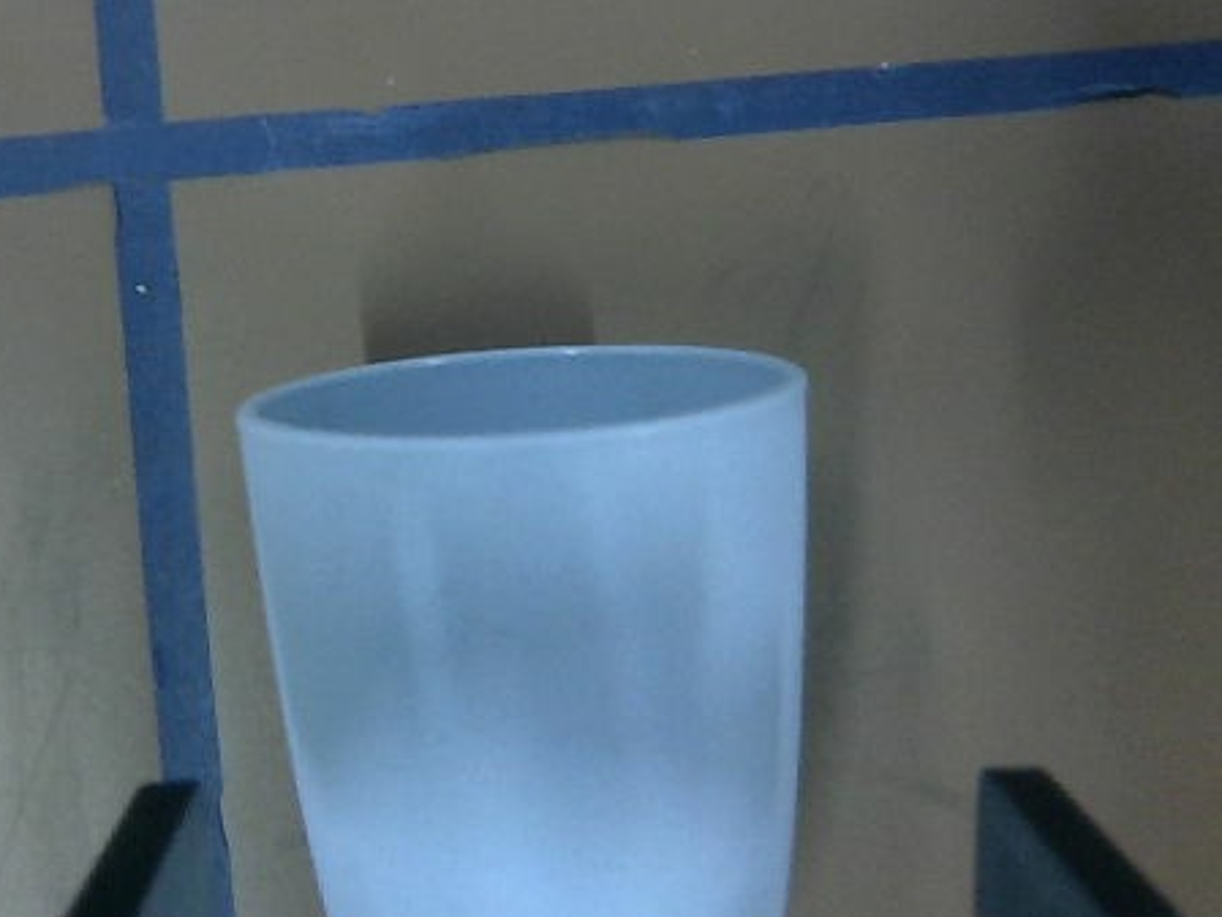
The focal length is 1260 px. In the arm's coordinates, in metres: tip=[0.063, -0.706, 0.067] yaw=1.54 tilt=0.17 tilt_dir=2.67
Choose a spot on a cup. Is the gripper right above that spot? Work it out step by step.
Cup: pixel (529, 551)
Where the gripper would land: (584, 804)
Error right in the image ≈ -0.008 m
Error up in the image ≈ 0.035 m
Image right, in the arm's axes = (cos(yaw), sin(yaw)) = (cos(1.54), sin(1.54)) = (0.031, 1.000)
Image up, in the arm's axes = (-sin(yaw), cos(yaw)) = (-1.000, 0.031)
Move = error right × image right + error up × image up = -0.008 × (0.031, 1.000) + 0.035 × (-1.000, 0.031) = (-0.035, -0.007) m
Goal = tip + move = (0.063, -0.706) + (-0.035, -0.007) = (0.028, -0.713) m
Distance to move = √((-0.035)² + (-0.007)²) = 0.036 m
Lined up (within 0.02 m)? 0.036 ≥ 0.02, so no
